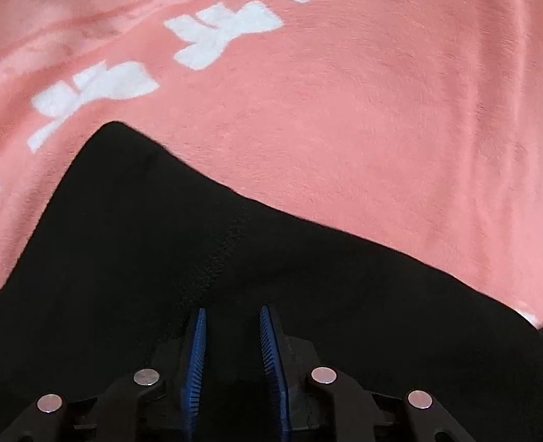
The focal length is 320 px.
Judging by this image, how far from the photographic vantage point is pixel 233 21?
26.2 centimetres

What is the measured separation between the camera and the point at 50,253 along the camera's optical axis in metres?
0.113

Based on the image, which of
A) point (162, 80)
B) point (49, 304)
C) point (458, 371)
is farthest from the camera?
point (162, 80)

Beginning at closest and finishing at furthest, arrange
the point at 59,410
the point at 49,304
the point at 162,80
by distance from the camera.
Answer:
1. the point at 59,410
2. the point at 49,304
3. the point at 162,80

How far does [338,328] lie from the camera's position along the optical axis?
138 millimetres

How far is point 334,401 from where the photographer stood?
68mm

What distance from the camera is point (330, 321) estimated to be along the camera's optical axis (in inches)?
5.42

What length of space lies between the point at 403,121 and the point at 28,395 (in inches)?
11.69

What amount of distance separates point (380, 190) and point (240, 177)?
0.092 metres

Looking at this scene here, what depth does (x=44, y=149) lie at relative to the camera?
0.514 feet

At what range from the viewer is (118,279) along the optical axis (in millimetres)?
115

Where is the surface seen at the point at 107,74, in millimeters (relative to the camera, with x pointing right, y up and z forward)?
(-124, 118, 207)

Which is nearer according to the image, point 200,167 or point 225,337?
point 225,337

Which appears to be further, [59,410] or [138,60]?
[138,60]

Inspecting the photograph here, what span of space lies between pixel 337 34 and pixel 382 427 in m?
0.302

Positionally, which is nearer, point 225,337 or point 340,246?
point 225,337

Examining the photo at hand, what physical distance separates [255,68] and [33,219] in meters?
0.199

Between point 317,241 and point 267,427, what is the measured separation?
85mm

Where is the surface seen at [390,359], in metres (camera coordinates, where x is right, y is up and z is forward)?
(0.060, -0.065, 0.137)

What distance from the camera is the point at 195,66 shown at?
0.234 meters

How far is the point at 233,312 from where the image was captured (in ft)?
0.404

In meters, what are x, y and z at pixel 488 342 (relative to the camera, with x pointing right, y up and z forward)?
(0.132, -0.069, 0.147)

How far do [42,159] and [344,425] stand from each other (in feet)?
0.655
